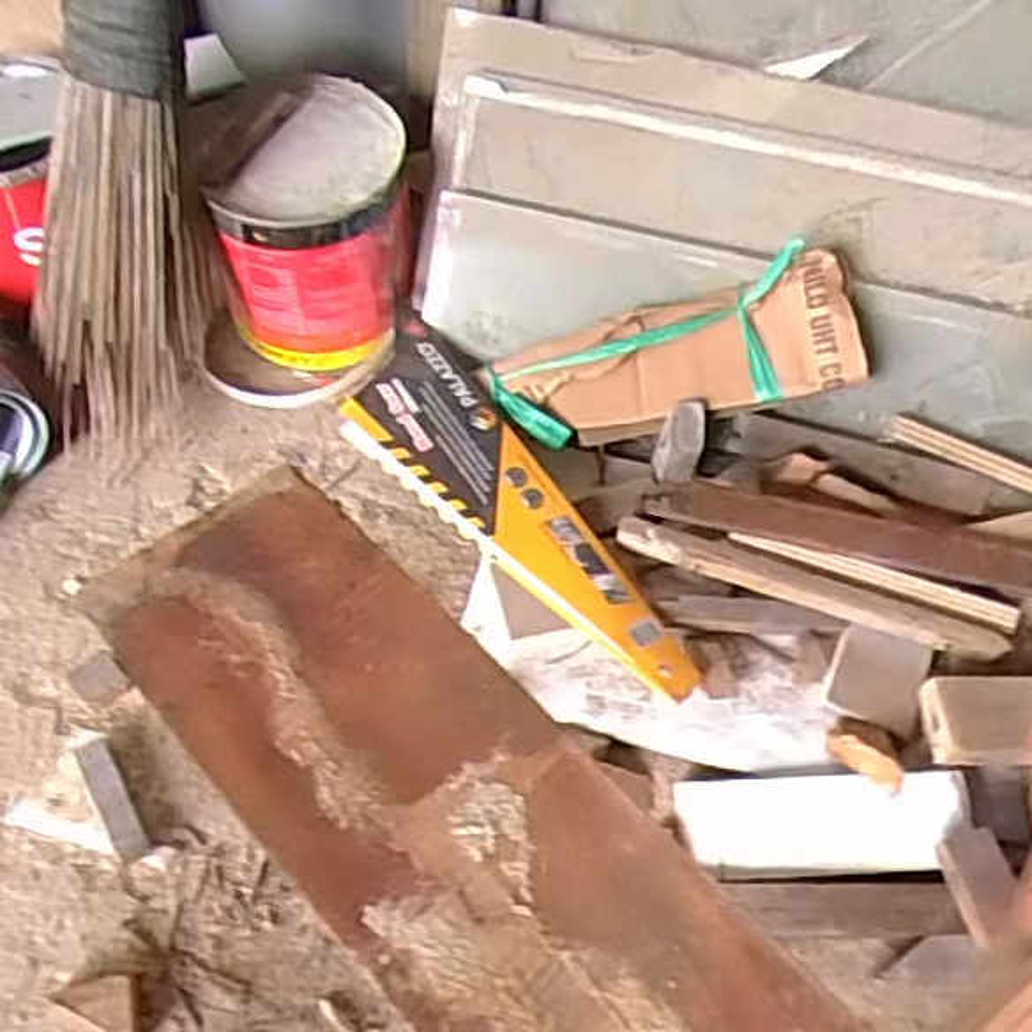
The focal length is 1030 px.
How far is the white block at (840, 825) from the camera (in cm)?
63.6
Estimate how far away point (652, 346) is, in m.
0.723
